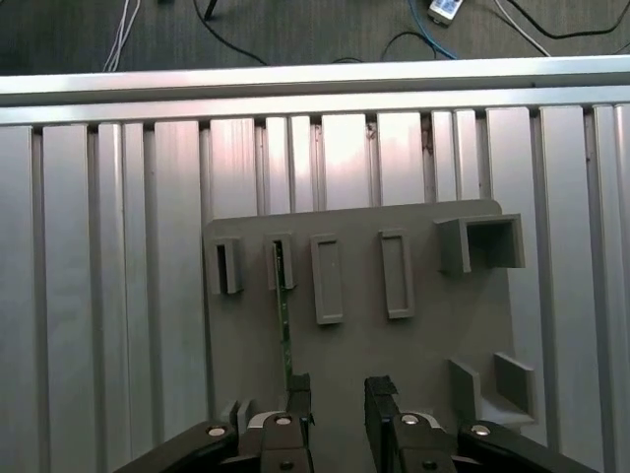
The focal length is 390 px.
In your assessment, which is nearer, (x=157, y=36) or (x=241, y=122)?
(x=241, y=122)

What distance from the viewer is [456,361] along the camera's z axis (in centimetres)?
25.7

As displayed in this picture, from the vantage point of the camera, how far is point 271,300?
0.872 ft

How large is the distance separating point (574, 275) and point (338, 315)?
0.17 metres

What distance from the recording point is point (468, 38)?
113.1 cm

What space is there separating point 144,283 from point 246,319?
0.253ft

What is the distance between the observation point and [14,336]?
0.27 meters

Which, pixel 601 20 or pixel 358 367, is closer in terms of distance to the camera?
pixel 358 367

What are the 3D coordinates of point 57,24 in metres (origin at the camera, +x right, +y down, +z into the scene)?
(-0.747, -0.637, 1.127)

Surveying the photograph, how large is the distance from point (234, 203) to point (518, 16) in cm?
128.1

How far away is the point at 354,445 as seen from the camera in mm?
264

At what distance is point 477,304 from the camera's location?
0.27 metres

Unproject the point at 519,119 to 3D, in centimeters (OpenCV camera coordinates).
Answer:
(14.9, -8.8, 27.9)

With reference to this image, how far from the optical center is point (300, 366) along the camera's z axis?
0.26 m

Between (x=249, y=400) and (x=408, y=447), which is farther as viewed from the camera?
(x=249, y=400)

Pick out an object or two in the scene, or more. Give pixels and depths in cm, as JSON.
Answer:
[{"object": "grey fixture", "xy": [423, 356], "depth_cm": 26.5}]

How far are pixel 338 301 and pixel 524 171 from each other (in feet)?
0.54

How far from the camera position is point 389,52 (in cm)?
112.2
